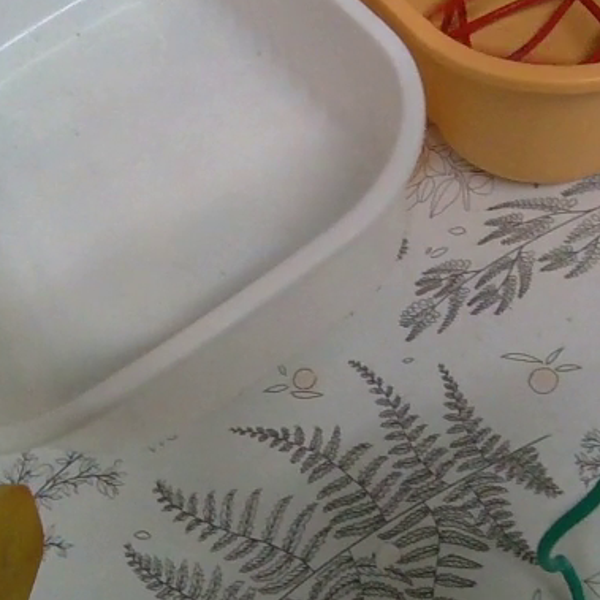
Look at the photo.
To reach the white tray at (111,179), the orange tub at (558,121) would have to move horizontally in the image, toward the left.
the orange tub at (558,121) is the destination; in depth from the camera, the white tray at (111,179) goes closer
